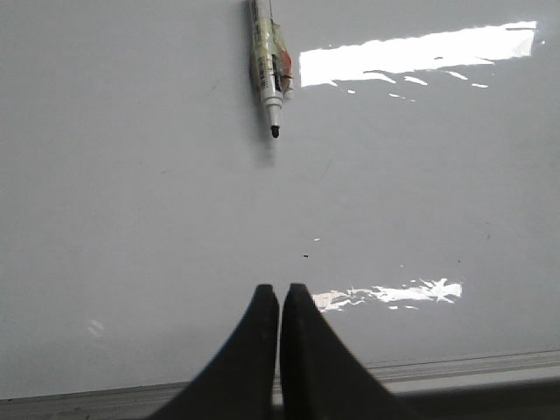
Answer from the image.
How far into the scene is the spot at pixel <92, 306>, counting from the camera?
26.8 cm
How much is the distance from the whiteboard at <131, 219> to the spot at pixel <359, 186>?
15.2 cm
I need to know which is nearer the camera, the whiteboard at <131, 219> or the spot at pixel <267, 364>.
The spot at pixel <267, 364>
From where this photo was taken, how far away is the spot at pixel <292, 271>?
27.4 cm
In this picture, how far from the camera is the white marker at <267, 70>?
28.8 cm
